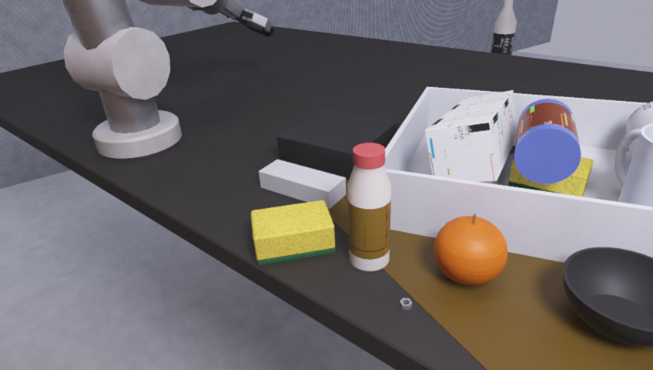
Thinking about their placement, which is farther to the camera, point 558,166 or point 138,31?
point 138,31

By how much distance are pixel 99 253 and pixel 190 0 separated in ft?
5.54

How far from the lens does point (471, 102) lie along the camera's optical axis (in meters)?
0.63

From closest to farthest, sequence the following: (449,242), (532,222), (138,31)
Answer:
(449,242) < (532,222) < (138,31)

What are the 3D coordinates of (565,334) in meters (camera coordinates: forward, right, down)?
(0.379, 0.203, 0.126)

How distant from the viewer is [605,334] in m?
0.36

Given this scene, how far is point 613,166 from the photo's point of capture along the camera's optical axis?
2.032 feet

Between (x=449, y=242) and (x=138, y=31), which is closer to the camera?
(x=449, y=242)

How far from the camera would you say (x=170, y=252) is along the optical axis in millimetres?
2006

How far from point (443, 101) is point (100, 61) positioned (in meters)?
0.53

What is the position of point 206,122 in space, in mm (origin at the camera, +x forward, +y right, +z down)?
(846, -226, -117)

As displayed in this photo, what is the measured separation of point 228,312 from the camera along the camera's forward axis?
5.483 ft

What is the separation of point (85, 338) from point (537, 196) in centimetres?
166.4

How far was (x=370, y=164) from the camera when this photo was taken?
40.6cm

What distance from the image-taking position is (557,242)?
450 mm

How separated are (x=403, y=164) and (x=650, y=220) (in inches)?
11.34

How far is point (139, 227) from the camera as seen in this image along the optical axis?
2188 millimetres
